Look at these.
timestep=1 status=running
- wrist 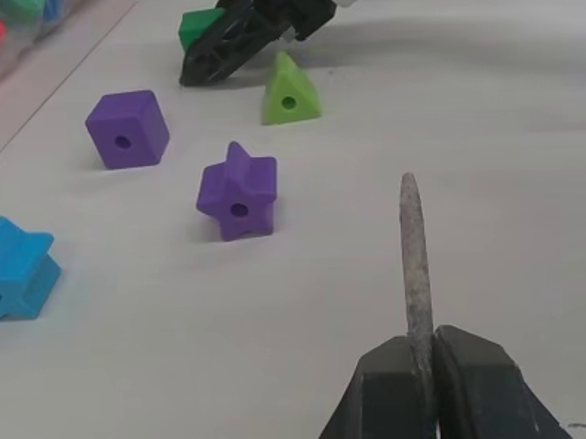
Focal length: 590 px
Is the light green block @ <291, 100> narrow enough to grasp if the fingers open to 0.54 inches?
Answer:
No.
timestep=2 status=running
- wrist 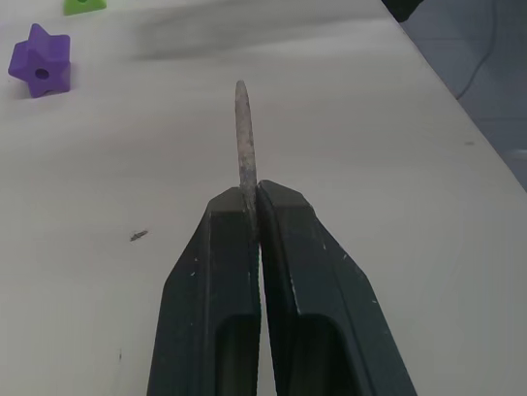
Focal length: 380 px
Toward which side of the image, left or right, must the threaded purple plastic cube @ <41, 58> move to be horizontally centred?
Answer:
Right.
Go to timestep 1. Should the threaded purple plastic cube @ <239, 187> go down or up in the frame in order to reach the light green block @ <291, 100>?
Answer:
Up.
